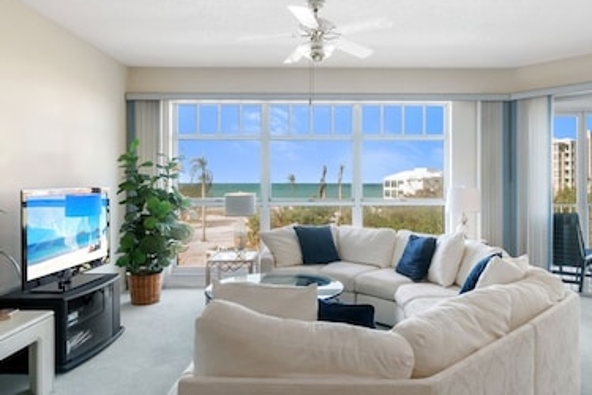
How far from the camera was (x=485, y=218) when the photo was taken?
19.1 ft

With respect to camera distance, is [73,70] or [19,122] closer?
[19,122]

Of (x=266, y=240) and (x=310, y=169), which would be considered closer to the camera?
(x=266, y=240)

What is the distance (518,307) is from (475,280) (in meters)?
0.95

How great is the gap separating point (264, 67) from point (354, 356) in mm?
4859

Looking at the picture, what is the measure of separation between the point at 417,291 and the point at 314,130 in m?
3.04

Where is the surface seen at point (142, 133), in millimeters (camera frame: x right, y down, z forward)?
(-1945, -826, 5967)

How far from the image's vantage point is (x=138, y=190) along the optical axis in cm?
506

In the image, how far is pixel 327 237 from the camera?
16.7 ft

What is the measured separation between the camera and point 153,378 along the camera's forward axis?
3244 millimetres

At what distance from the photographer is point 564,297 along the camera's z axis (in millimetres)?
2530

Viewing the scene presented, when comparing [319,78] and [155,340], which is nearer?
[155,340]

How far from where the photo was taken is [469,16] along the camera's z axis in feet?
12.7

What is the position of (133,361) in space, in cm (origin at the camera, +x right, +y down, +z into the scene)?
(-121, 123, 355)

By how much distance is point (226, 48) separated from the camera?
16.4ft

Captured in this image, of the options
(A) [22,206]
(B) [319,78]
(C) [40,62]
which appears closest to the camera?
(A) [22,206]

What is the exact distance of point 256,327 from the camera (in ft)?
5.37

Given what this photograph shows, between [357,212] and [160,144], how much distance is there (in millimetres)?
2752

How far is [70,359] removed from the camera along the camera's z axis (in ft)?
11.2

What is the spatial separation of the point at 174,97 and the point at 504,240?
15.4 ft

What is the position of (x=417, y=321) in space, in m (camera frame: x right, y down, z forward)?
(0.48, 0.48, 1.75)

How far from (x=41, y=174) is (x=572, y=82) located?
5.75 meters

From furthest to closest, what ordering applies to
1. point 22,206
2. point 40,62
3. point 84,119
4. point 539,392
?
point 84,119 → point 40,62 → point 22,206 → point 539,392
